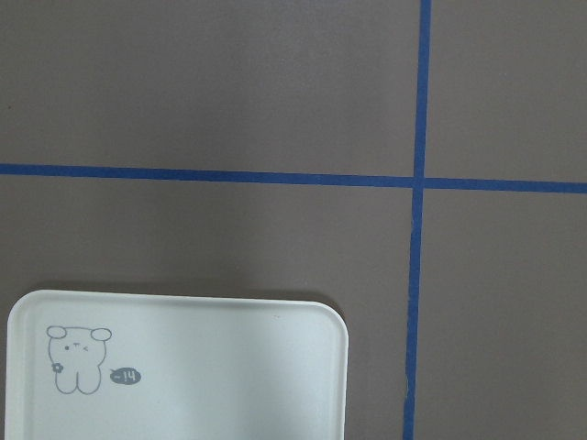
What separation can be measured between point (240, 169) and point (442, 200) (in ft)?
0.63

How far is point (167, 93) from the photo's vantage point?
39.4 cm

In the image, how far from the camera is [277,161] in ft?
1.30

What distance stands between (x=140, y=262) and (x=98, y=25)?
0.736 ft

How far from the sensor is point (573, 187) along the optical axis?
0.40 meters

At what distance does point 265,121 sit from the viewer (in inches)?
15.58

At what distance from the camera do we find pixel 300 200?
0.40 metres

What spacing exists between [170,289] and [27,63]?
24.8 centimetres

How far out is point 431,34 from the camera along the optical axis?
396 millimetres

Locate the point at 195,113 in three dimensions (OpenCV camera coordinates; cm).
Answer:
(-9.1, -9.8, 39.5)

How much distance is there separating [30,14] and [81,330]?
29.8cm

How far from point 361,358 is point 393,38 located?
0.994 feet

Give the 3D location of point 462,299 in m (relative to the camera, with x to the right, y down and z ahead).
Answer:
(0.161, 0.077, 0.402)

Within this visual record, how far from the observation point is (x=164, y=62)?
39.3 centimetres

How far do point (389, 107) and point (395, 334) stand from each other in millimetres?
214

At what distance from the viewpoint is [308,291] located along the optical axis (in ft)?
1.31

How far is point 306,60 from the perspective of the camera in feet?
1.29

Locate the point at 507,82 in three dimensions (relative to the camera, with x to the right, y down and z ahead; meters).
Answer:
(0.201, -0.129, 0.398)
